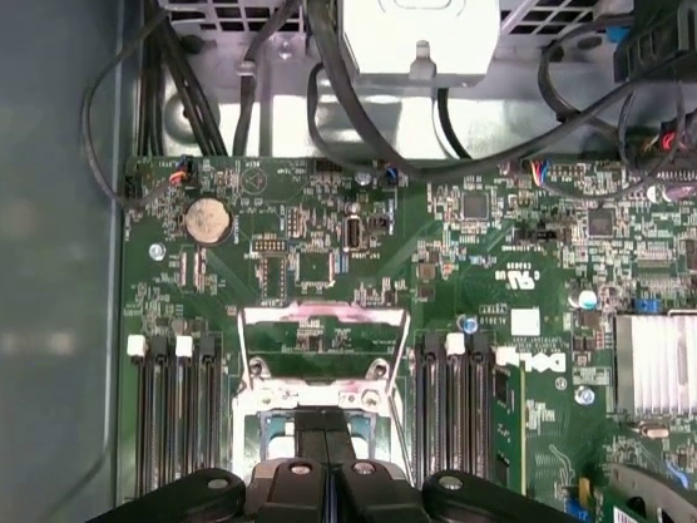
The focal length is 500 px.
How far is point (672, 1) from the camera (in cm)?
16.5
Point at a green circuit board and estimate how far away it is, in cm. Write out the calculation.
Location: (252, 243)
Edge pixels: (122, 326), (615, 338)
Span in the image = √((615 - 122)² + (338 - 326)²) = 493 px
True span ≈ 22.5 cm
Distance from the camera = focal length · true span / span in the image = 500 · 22.5 / 493 = 22.8 cm
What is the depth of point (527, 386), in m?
0.224
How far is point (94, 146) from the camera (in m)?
0.204
